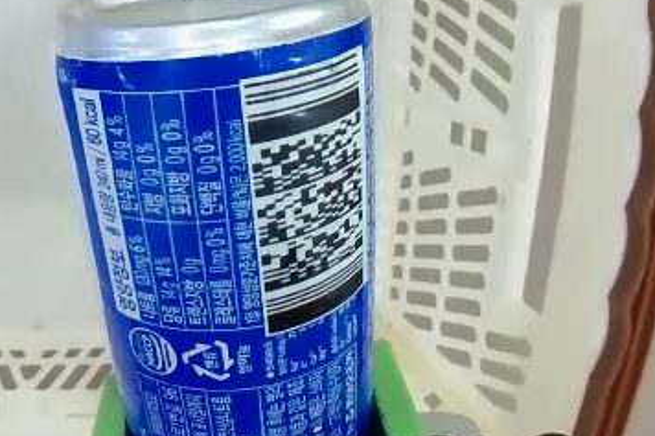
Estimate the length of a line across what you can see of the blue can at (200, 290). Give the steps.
Physical span ~ 4.5 cm
Edges: (102, 292), (371, 287)
Span in the image = sqrt((371 - 102)**2 + (292 - 287)**2) = 269 px
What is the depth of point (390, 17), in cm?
33.1
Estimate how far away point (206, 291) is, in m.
0.097
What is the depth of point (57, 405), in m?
0.277
